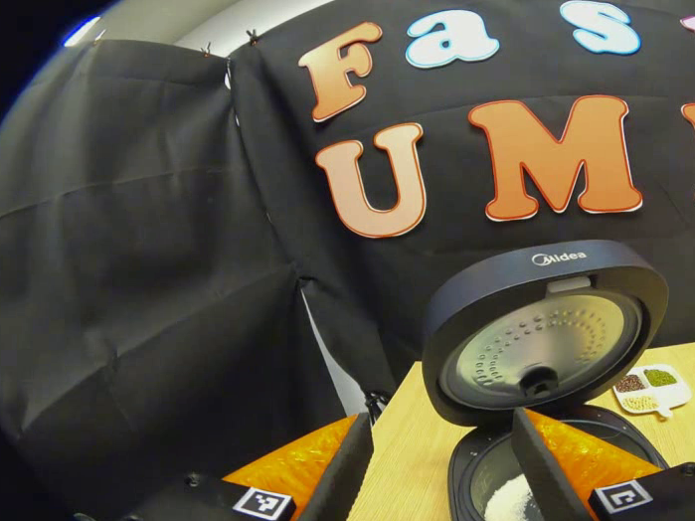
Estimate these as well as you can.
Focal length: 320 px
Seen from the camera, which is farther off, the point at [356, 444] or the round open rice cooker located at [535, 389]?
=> The more distant is the round open rice cooker located at [535, 389].
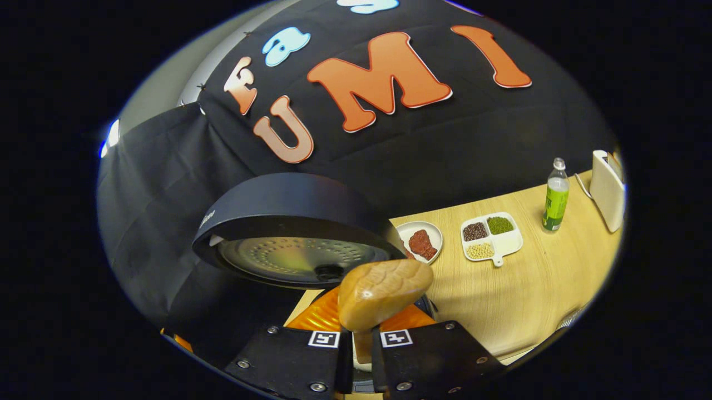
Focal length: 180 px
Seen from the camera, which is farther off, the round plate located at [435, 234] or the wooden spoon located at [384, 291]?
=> The more distant is the round plate.
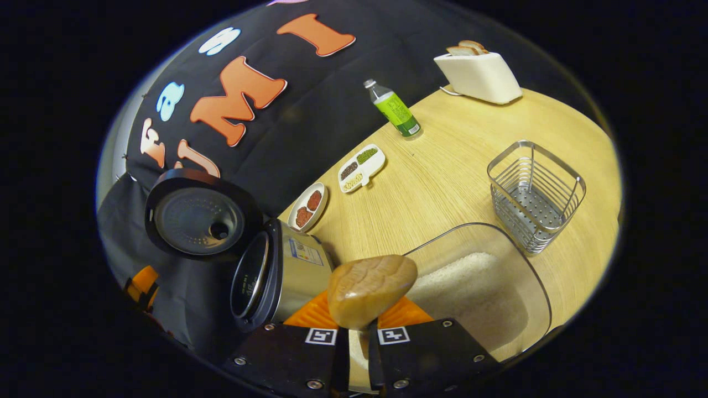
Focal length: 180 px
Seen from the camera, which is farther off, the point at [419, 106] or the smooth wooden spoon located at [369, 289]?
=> The more distant is the point at [419, 106].
